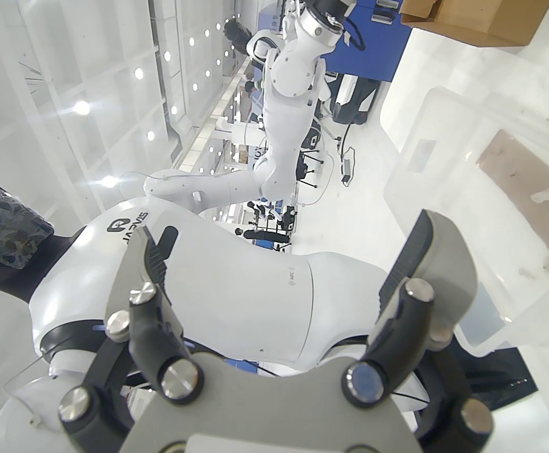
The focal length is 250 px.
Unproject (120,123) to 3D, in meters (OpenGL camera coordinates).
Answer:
(-2.556, 1.732, -3.947)

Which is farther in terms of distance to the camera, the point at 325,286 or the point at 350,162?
the point at 350,162

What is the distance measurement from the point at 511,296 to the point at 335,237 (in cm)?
247.0

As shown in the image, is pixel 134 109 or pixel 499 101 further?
pixel 134 109

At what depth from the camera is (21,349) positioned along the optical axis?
106.82 inches

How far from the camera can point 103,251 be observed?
369 mm

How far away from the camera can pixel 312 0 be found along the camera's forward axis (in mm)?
361

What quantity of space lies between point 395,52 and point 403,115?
83.8 cm

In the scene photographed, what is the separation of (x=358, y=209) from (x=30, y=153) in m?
3.791

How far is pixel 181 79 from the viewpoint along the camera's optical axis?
504.5cm

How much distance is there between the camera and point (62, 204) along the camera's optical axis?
10.663 ft

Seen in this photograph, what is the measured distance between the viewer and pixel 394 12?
3.423 feet

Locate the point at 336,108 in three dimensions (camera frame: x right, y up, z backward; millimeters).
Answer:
(540, 980, -2015)

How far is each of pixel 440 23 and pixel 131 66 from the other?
4906 millimetres

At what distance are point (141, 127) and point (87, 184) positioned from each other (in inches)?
58.81

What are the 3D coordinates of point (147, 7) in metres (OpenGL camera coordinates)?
(-2.168, 3.765, -3.819)

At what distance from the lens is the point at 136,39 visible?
3.826 m

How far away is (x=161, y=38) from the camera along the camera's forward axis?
430.1 cm

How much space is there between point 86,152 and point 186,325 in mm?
4249

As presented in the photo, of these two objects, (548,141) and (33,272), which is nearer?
(548,141)

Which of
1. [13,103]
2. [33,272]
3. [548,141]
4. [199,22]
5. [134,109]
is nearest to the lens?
[548,141]

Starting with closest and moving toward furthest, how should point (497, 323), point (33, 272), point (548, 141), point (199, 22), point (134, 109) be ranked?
point (548, 141) → point (497, 323) → point (33, 272) → point (134, 109) → point (199, 22)

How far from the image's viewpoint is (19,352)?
269.3 cm
